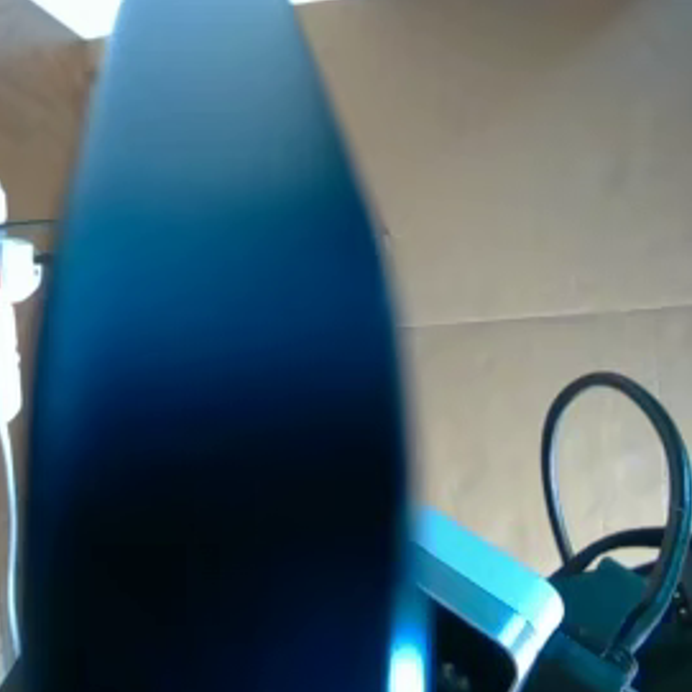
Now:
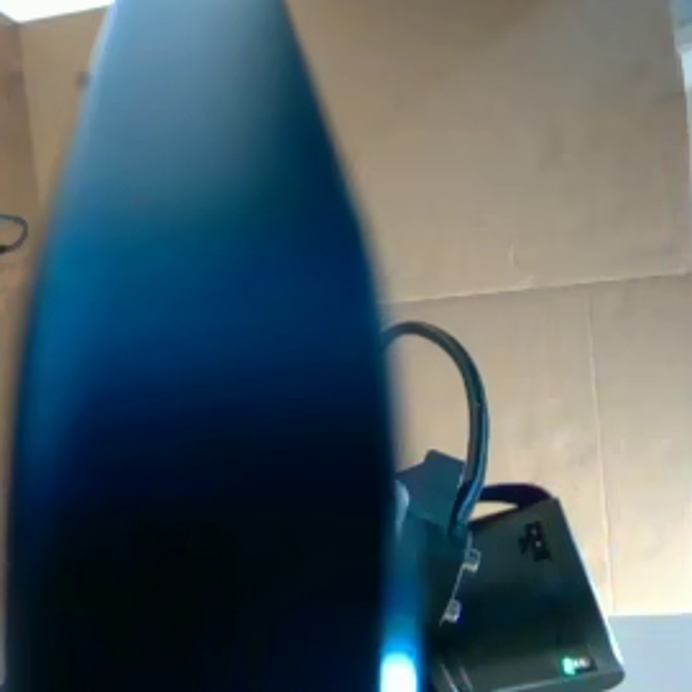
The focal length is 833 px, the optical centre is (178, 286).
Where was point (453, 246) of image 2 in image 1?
[514, 268]
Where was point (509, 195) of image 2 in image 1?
[573, 218]
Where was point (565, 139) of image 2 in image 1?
[631, 162]
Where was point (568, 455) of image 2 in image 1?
[630, 485]
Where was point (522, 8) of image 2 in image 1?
[589, 32]
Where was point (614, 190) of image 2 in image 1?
[681, 215]
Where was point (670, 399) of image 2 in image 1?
out of view
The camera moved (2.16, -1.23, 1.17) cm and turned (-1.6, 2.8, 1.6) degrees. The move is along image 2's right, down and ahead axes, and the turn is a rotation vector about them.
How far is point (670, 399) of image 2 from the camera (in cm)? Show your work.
In image 1: out of view, so can't triangulate
Depth by eye ≈ 94.8 cm
